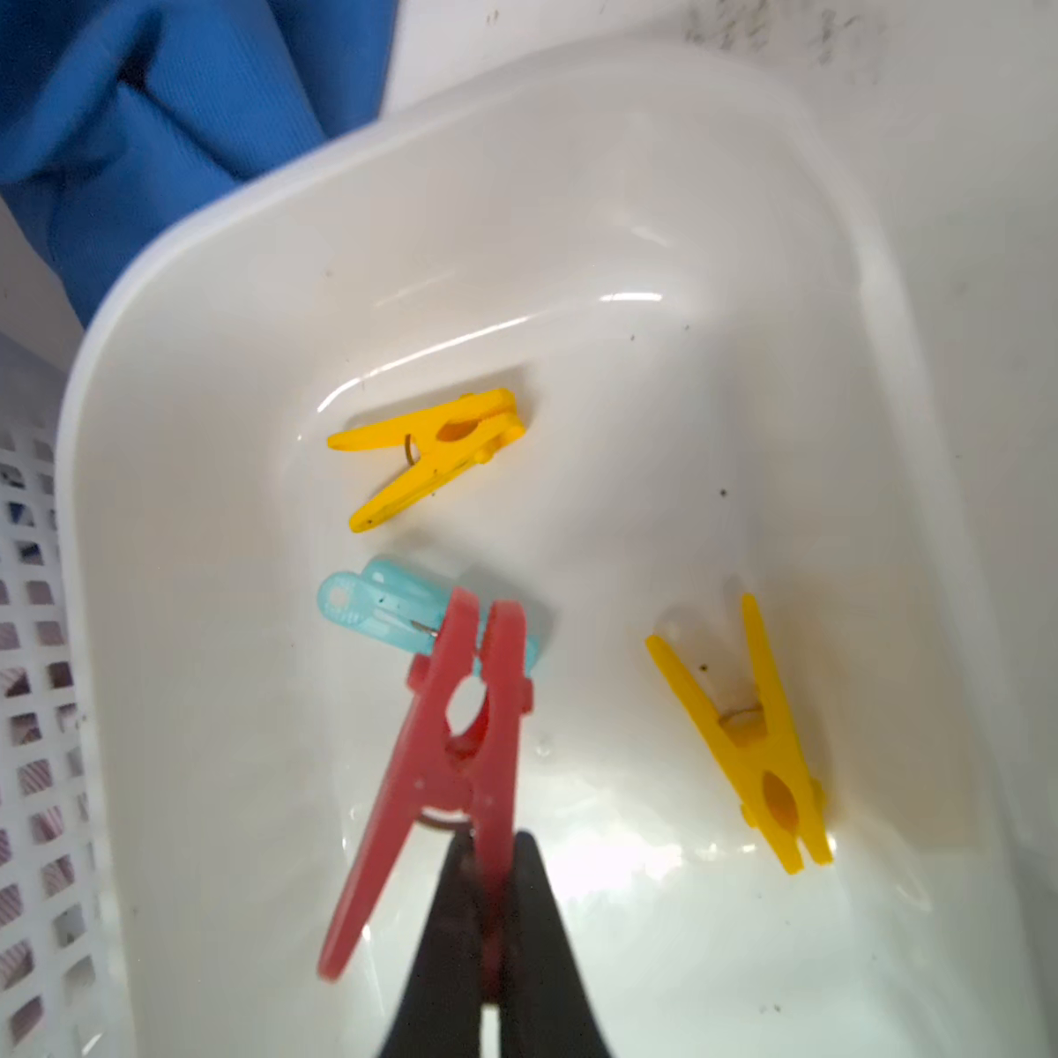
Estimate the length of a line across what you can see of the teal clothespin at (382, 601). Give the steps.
Physical span ≈ 2.0 cm
Edges: (369, 636), (397, 565)
Span in the image = sqrt((397 - 369)^2 + (636 - 565)^2) = 76 px
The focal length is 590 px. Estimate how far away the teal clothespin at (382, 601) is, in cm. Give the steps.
Depth = focal length * physical span / span in the image = 590 * 2.0 / 76 = 15.5 cm
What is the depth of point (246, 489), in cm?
16.8
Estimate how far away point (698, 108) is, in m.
0.098
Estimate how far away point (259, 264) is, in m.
0.127
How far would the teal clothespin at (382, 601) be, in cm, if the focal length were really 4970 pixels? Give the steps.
Depth = focal length * physical span / span in the image = 4970 * 2.0 / 76 = 130.8 cm
